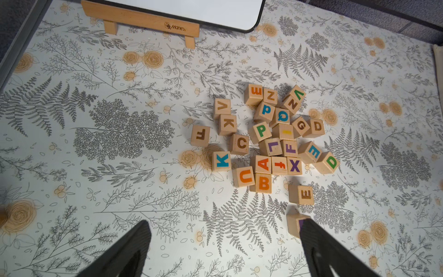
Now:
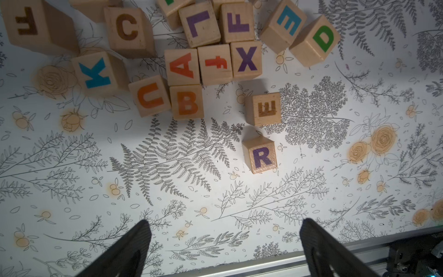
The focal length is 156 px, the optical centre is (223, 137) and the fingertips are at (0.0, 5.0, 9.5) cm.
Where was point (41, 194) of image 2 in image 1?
[152, 230]
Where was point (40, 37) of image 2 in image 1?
[204, 141]
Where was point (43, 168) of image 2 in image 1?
[161, 210]
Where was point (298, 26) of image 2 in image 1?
[318, 154]
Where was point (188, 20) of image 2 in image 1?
[268, 144]
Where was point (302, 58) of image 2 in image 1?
[319, 169]
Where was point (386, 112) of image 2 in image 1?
[375, 211]
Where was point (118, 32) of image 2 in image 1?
[237, 144]
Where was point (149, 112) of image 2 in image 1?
[243, 184]
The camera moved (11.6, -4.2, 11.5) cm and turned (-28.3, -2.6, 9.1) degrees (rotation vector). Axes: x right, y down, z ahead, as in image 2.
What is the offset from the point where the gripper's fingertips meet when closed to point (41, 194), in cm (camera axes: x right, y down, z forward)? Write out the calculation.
Same point in image 1: (152, 230)
Lens distortion: small
Without the rotation = (152, 230) rotated by (28.3, 2.6, -9.1) degrees = (178, 151)
Parallax in x = 178 − 41 = 137 px
Pixels from centre = 178 − 223 = -45 px
Depth = (focal length × move right − pixels from centre × move ahead) ÷ parallax = (156 × 11.6 − (-45) × 11.5) ÷ 137 = (1809.6 − (-517.5)) ÷ 137 = 2327.1 ÷ 137 = 17.0 cm
Right of the camera ≈ -19.9 cm
Down from the camera ≈ 5.8 cm
From the fingertips = (right, down, depth) − fingertips = (-19.9, 5.8, 17.0) − (0.0, 5.0, 9.5) = (-19.9, 0.8, 7.5) cm
Between the fingers? no
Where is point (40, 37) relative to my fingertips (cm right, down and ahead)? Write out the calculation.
Same point in image 1: (204, 141)
Lens distortion: small
Without the rotation = (204, 141) rotated by (28.3, 2.6, -9.1) degrees = (204, 62)
Parallax in x = 204 − 40 = 164 px
Pixels from centre = 204 − 223 = -19 px
Depth = (focal length × move right − pixels from centre × move ahead) ÷ parallax = (156 × 11.6 − (-19) × 11.5) ÷ 164 = (1809.6 − (-218.5)) ÷ 164 = 2028.1 ÷ 164 = 12.4 cm
Right of the camera ≈ -14.6 cm
Down from the camera ≈ -7.5 cm
From the fingertips = (right, down, depth) − fingertips = (-14.6, -7.5, 12.4) − (0.0, 5.0, 9.5) = (-14.6, -12.5, 2.9) cm
Between the fingers? no
